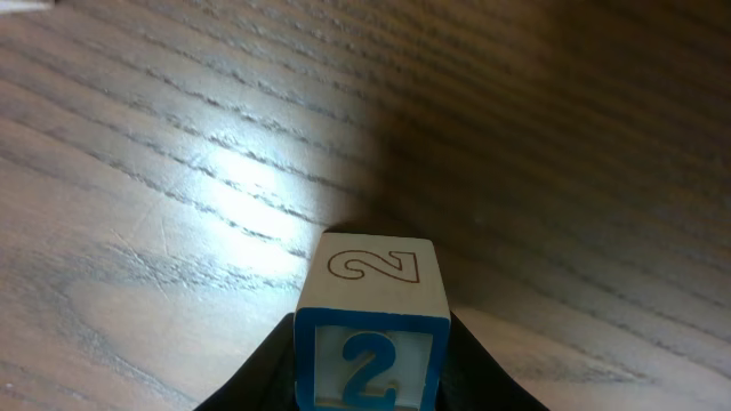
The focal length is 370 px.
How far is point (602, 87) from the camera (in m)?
0.08
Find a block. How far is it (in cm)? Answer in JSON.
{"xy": [371, 314], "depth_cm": 7.3}
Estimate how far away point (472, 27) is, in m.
0.08
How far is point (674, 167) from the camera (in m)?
0.09
